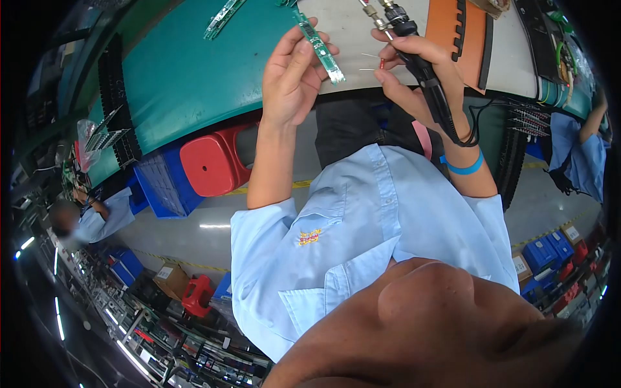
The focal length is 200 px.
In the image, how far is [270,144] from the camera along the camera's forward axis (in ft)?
0.919

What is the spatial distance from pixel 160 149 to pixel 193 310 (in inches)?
72.55

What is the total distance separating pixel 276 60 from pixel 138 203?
5.260 ft

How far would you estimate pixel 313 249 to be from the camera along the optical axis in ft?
0.900

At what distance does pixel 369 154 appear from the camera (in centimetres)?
39.9

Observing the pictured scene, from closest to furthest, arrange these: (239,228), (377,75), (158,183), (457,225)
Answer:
(377,75) → (457,225) → (239,228) → (158,183)

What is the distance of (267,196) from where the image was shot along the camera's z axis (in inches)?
14.11

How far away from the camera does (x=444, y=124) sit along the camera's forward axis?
0.537ft

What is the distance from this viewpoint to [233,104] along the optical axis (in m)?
0.302

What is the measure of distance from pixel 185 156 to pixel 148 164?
0.460 meters

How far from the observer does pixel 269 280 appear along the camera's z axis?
0.242 metres

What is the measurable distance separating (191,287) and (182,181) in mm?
1628

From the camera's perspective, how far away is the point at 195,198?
1089 mm

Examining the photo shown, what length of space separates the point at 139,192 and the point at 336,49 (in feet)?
5.026

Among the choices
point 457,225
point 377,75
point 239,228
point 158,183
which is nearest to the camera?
point 377,75

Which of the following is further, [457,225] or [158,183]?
[158,183]

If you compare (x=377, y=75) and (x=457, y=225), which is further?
(x=457, y=225)

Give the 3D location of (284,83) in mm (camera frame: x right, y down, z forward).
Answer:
(-36, -124, 202)

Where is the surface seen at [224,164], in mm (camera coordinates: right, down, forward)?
(-365, -106, 732)

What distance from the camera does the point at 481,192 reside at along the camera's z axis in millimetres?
267

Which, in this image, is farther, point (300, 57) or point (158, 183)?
point (158, 183)

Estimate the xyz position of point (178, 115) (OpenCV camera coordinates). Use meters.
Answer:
(-0.288, -0.160, 0.321)

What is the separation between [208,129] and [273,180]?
27.35 inches
